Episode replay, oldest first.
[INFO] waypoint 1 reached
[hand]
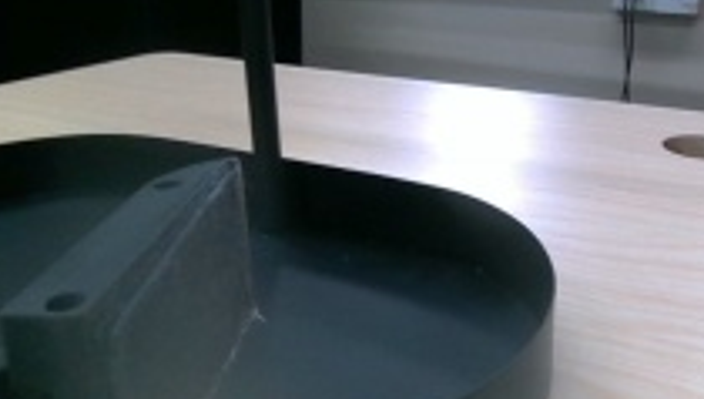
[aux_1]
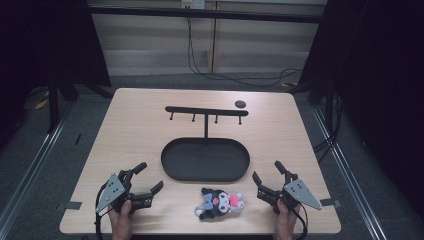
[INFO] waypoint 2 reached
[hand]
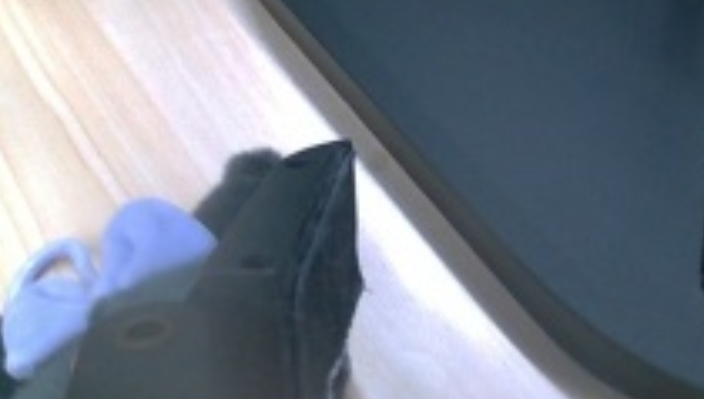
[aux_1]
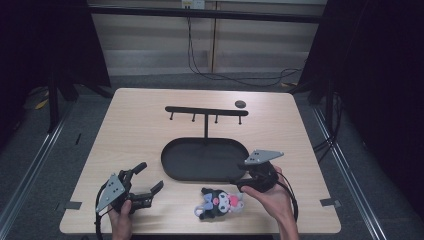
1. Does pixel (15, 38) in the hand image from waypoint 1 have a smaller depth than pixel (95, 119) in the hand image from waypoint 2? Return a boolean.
false
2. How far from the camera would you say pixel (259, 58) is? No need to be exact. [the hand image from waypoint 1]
roughly 30 cm
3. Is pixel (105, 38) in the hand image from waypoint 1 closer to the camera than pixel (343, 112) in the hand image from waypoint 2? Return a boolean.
false
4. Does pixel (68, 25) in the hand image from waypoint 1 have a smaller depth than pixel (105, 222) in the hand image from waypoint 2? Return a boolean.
false
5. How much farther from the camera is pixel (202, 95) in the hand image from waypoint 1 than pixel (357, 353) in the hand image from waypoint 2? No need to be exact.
42 cm
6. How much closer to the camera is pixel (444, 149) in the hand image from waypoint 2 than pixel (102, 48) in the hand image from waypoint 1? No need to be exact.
109 cm
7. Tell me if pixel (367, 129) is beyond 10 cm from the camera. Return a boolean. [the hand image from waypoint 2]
true
